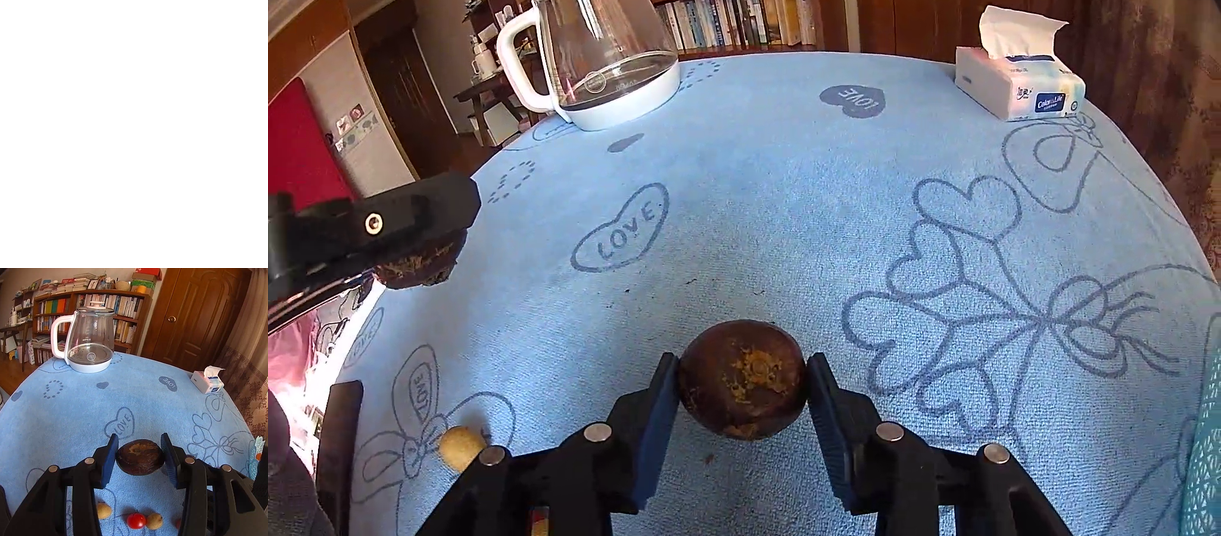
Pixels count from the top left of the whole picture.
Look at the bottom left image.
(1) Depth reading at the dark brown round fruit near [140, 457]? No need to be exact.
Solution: about 0.09 metres
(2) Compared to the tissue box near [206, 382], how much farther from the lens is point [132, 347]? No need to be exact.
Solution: about 0.75 metres
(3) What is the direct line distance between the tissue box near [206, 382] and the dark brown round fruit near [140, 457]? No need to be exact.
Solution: about 0.42 metres
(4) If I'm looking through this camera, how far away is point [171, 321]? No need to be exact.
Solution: about 1.06 metres
